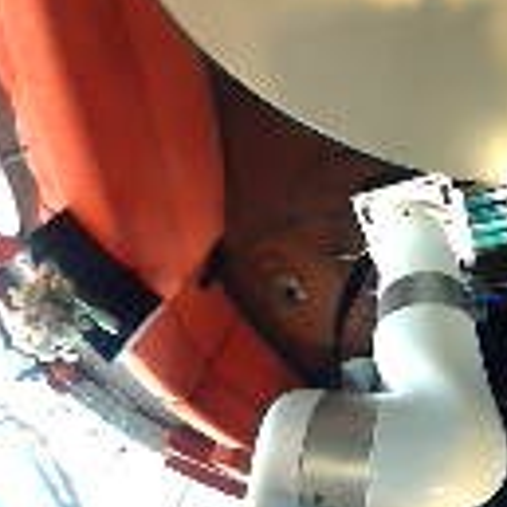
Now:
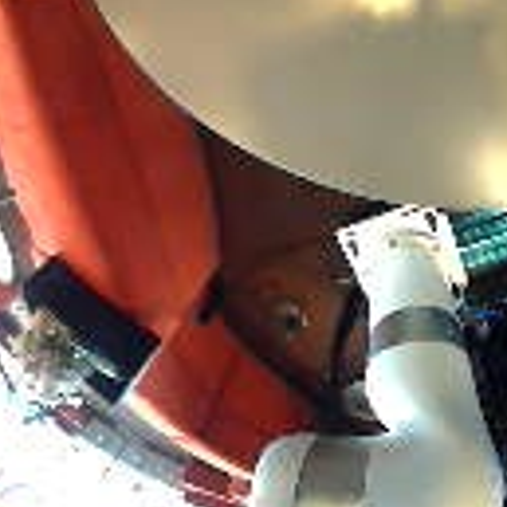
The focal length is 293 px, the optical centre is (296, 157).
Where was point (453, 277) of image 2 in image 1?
[461, 252]
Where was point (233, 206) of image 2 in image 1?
[242, 176]
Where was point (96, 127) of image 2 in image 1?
[114, 86]
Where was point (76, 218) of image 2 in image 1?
[87, 174]
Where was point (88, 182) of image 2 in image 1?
[103, 140]
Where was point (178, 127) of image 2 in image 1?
[197, 93]
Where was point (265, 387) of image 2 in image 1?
[258, 358]
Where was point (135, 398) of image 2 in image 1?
[131, 358]
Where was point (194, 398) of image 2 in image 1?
[189, 363]
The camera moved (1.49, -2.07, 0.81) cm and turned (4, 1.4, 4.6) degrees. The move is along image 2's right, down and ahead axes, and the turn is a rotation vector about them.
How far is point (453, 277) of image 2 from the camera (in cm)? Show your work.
In image 1: (461, 252)
Lens distortion: too large to triangulate
Depth by eye ~ 34.7 cm
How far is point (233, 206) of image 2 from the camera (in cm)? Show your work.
In image 1: (242, 176)
Lens distortion: small
With the camera's turn undone = (242, 176) rotated by (-4, -1.4, -4.6) degrees = (237, 201)
Disparity in y = 201 - 206 = -5 px, too small to triangulate
Depth by eye ~ 115.4 cm
